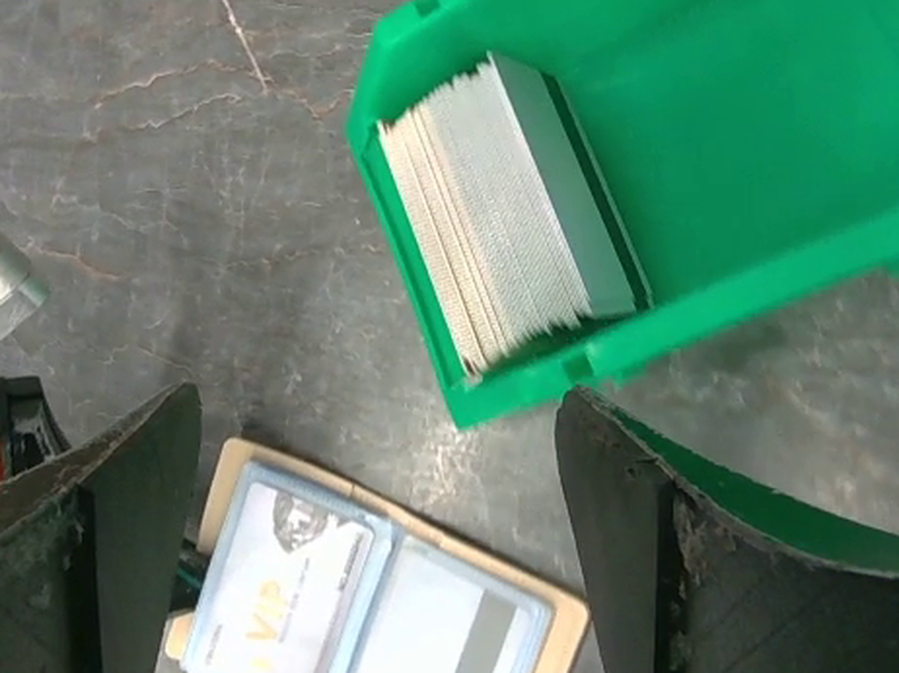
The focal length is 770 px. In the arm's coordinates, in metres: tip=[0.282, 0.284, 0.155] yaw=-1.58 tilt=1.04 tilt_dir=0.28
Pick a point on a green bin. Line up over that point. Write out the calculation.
Green bin: pixel (771, 22)
Where the gripper would land: (489, 393)
Offset right in the image ≈ 0.080 m
Offset up in the image ≈ 0.121 m
Image right, in the arm's axes = (cos(yaw), sin(yaw)) = (cos(-1.58), sin(-1.58)) = (-0.009, -1.000)
Image up, in the arm's axes = (-sin(yaw), cos(yaw)) = (1.000, -0.009)
Move = offset right × image right + offset up × image up = 0.080 × (-0.009, -1.000) + 0.121 × (1.000, -0.009) = (0.120, -0.081) m
Target = tip + move = (0.282, 0.284) + (0.120, -0.081) = (0.402, 0.203) m
Distance to move = √(0.120² + (-0.081)²) = 0.145 m
Already lined up (within 0.02 m)? 0.145 ≥ 0.02, so no
